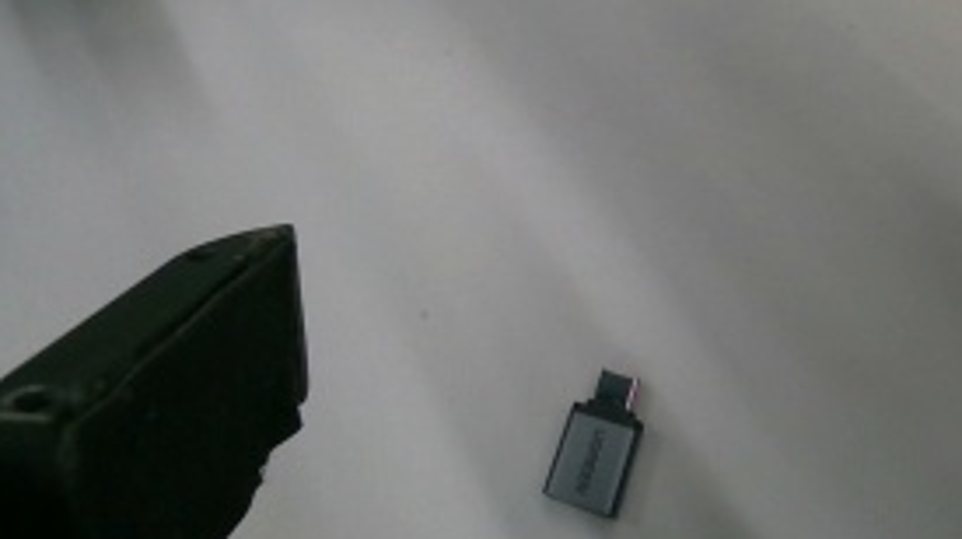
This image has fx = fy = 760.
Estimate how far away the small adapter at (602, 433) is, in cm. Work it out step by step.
True size: about 2.6 cm
Opposite edges: (579, 504), (622, 375)
Size in the image = sqrt((622 - 579)^2 + (504 - 375)^2) = 136 px
Depth = focal length * true size / size in the image = 760 * 2.6 / 136 = 14.5 cm
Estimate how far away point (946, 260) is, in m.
0.161
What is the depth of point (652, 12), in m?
0.204
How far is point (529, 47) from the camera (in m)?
0.203
